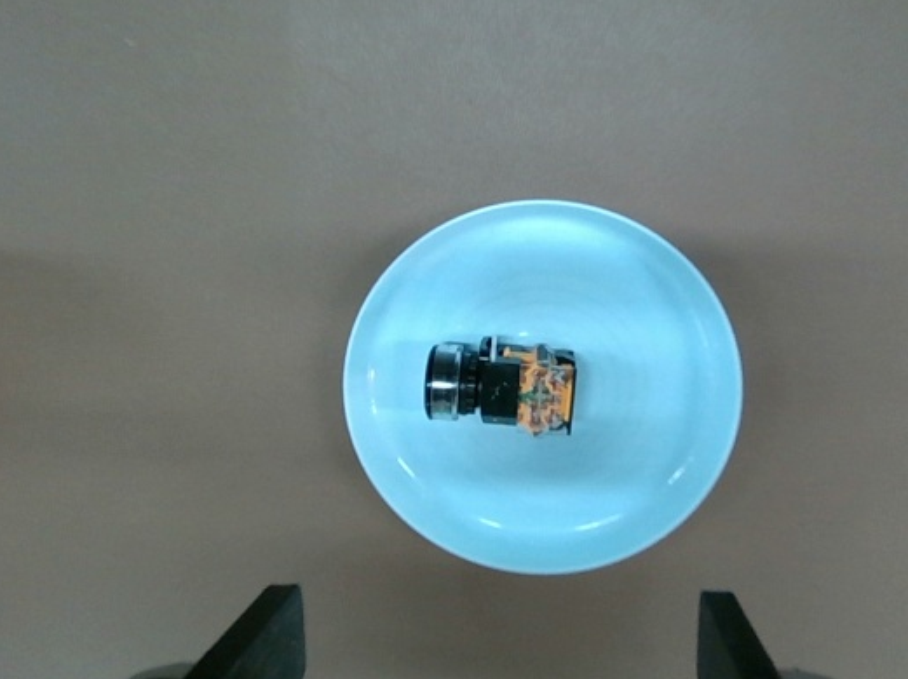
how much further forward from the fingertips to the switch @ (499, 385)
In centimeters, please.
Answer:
about 14.1 cm
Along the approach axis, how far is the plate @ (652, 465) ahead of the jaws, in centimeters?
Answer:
about 16.9 cm
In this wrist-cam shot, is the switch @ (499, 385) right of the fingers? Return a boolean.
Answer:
false
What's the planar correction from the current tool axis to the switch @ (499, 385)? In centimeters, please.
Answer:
1.1 cm left, 3.3 cm up
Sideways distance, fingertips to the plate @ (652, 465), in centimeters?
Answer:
6.2 cm right
